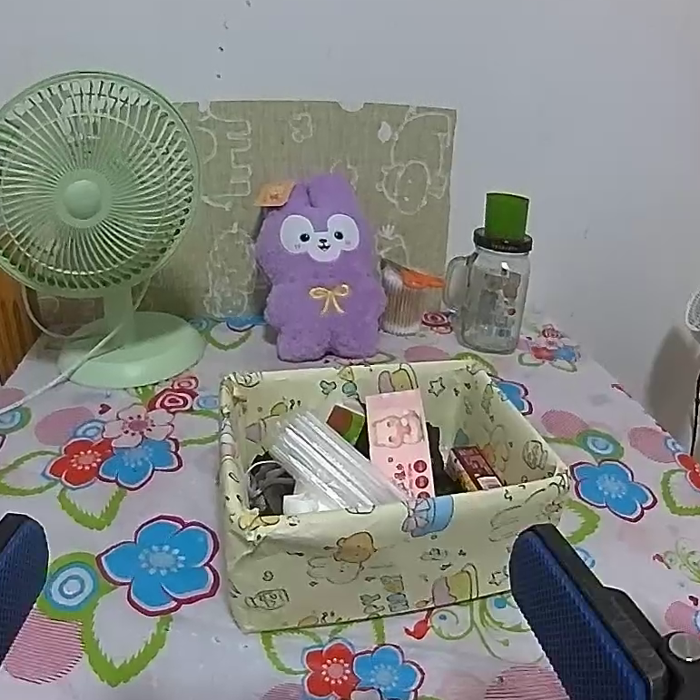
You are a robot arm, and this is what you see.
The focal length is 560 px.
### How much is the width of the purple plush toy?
Approximately 12.7 centimeters.

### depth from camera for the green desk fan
Approximately 44.0 centimeters.

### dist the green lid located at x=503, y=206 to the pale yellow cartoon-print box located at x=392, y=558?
Approximately 45.5 centimeters.

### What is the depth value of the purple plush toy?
Approximately 61.9 centimeters.

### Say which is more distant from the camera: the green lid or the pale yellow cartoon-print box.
The green lid.

